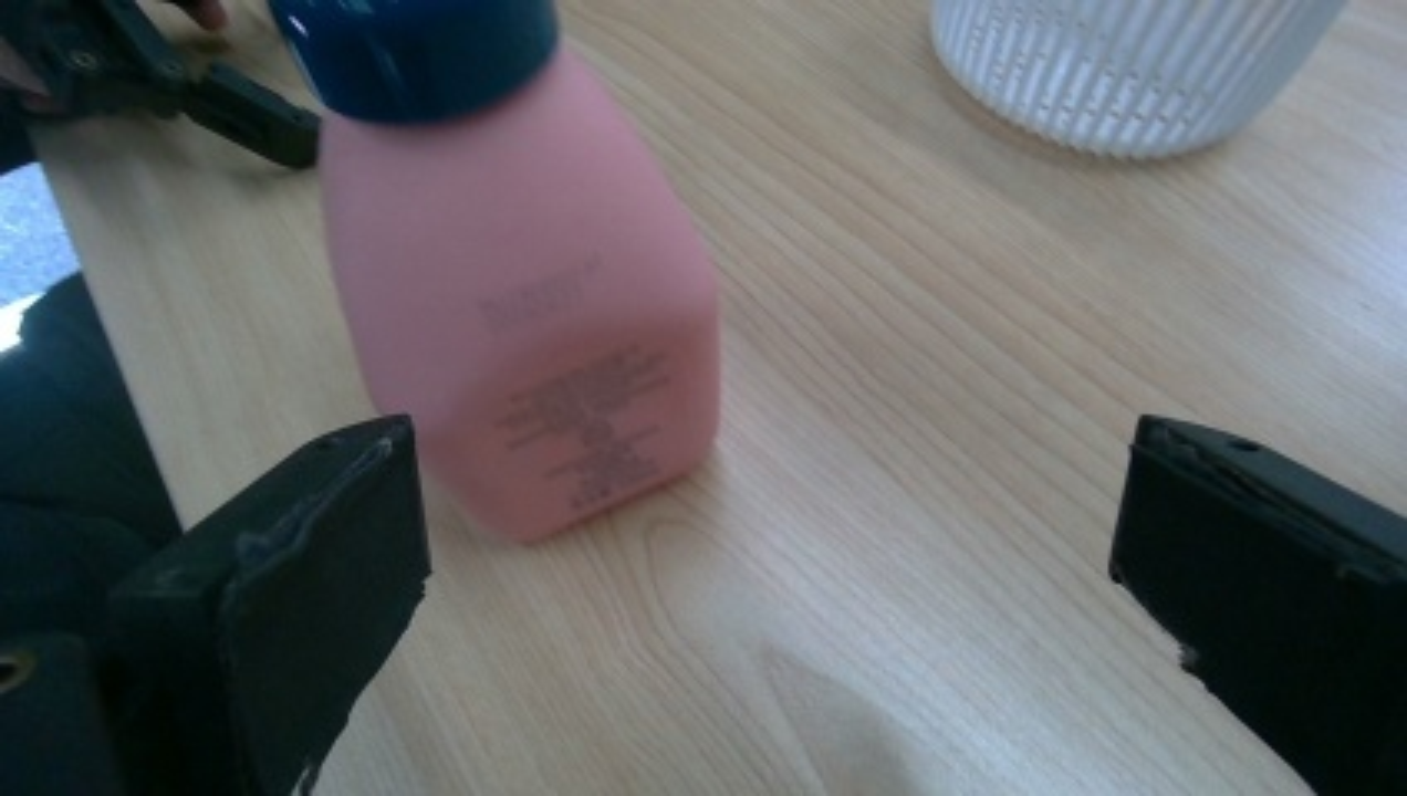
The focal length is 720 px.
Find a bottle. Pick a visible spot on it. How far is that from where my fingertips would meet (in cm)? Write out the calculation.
Where the fingertips would meet: at (758, 452), depth ≈ 11.2 cm
Bottle: at (525, 276), depth ≈ 11.5 cm
Ahead = object depth - fingertip depth = 11.5 - 11.2 = 0.3 cm
Right of the fingertips ≈ -3.7 cm
Down from the fingertips ≈ -2.8 cm
Straight-line distance = sqrt(ahead^2 + right^2 + down^2) = sqrt(0.3^2 + (-3.7)^2 + (-2.8)^2) = 4.6 cm
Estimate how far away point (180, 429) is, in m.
0.210
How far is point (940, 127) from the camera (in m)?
0.265
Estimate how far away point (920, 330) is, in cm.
21.5
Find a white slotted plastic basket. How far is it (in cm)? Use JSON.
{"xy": [1136, 77], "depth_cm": 22.2}
